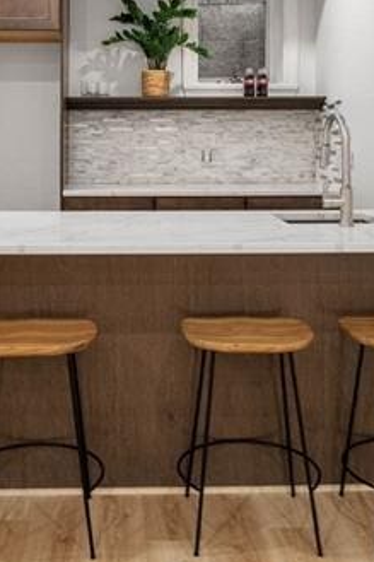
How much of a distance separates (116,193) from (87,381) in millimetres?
1960

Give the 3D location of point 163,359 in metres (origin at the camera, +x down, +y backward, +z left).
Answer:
(0.25, -2.70, 0.08)

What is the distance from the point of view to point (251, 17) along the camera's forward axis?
4914mm

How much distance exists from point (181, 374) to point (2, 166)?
2726mm

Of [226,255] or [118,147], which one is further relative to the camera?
[118,147]

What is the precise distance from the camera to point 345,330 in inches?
101

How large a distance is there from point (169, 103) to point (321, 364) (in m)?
2.39

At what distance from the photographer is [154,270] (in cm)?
264

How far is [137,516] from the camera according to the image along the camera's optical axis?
8.62 ft

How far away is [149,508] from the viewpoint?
2.68 meters

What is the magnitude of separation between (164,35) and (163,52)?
112 mm

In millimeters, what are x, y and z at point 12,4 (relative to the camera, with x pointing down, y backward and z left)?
(-1567, -4215, 990)

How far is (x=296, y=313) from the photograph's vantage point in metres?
2.72

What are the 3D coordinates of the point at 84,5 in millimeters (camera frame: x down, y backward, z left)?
(-1755, -4774, 653)

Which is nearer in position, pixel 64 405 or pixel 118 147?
pixel 64 405

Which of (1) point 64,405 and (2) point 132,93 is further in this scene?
(2) point 132,93

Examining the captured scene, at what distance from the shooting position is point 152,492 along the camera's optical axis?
2.77 meters

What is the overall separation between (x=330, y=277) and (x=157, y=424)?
0.76 metres

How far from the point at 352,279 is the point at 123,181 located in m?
2.49

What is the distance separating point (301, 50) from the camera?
4964 millimetres

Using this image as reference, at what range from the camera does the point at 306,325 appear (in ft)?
8.52
